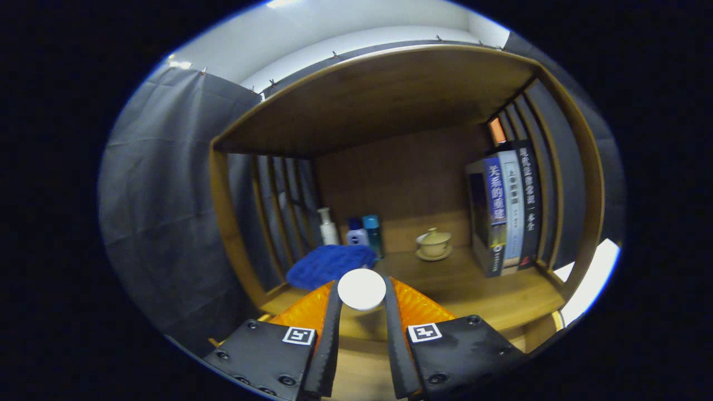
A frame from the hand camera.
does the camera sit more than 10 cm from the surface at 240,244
yes
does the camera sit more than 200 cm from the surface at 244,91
no
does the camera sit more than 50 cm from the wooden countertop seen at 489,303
no
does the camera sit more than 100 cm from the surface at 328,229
no
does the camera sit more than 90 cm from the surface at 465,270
no
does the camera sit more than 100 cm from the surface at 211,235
no
